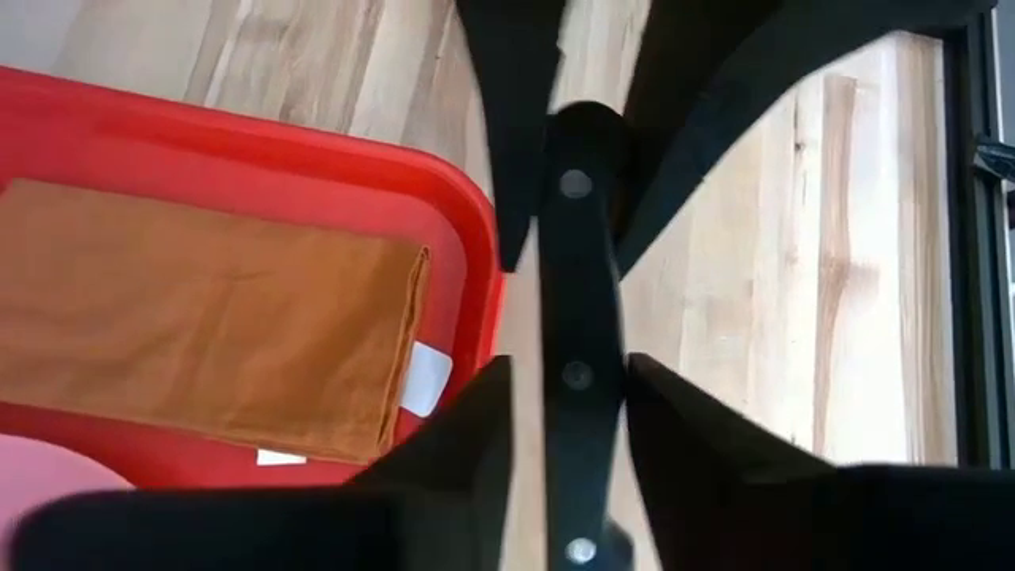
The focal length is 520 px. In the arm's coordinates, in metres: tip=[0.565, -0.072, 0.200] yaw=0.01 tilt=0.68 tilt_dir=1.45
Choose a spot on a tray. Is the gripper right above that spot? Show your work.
Tray: at (92, 137)
Going straight down, the gripper lands at: (564, 375)
Gap right in the picture: about -0.236 m
Gap up in the picture: about 0.155 m
Picture right, in the arm's axes = (cos(yaw), sin(yaw)) = (cos(0.01), sin(0.01)) = (1.000, 0.010)
Picture up, in the arm's axes = (-sin(yaw), cos(yaw)) = (-0.010, 1.000)
Move = gap right * picture right + gap up * picture up = -0.236 * (1.000, 0.010) + 0.155 * (-0.010, 1.000) = (-0.238, 0.153) m
Goal = tip + move = (0.565, -0.072) + (-0.238, 0.153) = (0.327, 0.081) m
Length of the move = sqrt((-0.238)^2 + 0.153^2) = 0.283 m
Lined up (within 0.02 m)? 0.283 >= 0.02, so no
